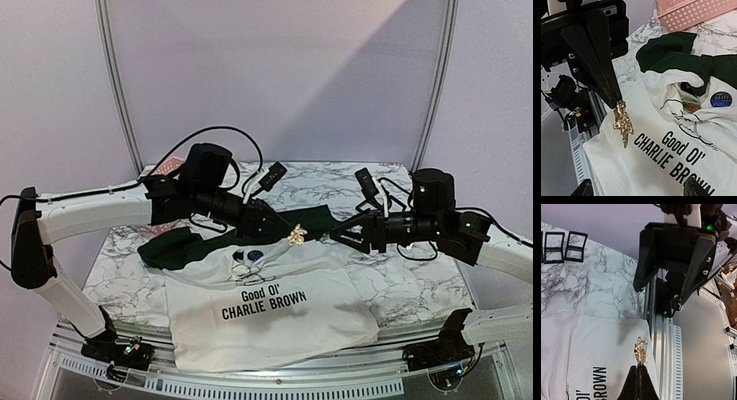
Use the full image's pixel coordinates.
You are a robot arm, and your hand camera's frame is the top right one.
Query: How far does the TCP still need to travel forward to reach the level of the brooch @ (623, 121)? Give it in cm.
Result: Roughly 6 cm.
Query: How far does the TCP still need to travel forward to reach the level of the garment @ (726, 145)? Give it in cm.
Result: Roughly 16 cm.
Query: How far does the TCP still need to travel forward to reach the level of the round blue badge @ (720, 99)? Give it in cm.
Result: Roughly 25 cm.
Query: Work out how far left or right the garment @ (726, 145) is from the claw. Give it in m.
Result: Close to 0.15 m to the right.
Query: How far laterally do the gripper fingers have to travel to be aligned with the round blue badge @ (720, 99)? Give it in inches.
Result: Roughly 6 in to the right for the round blue badge @ (720, 99).
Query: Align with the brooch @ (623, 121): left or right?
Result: Left, as far as I can tell.
